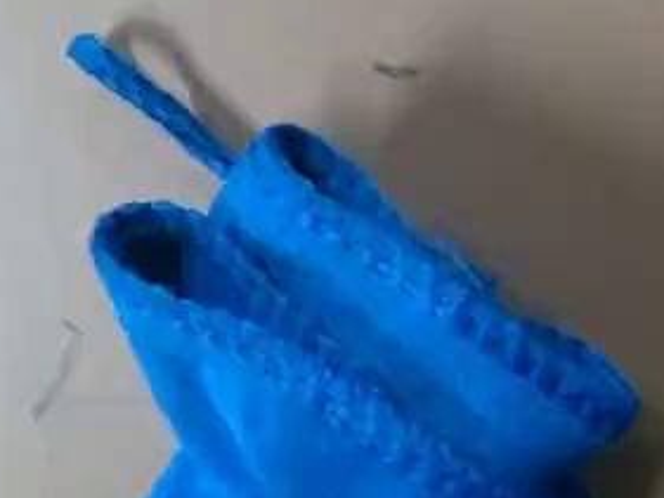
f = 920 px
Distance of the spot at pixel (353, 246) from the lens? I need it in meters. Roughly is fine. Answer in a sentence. The depth is 0.12 m.
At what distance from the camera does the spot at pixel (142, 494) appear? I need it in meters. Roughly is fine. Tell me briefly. Approximately 0.17 m.
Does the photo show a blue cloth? Yes
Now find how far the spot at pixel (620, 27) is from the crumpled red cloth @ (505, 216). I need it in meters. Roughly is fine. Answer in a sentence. This photo doesn't show any crumpled red cloth.
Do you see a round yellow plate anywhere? No
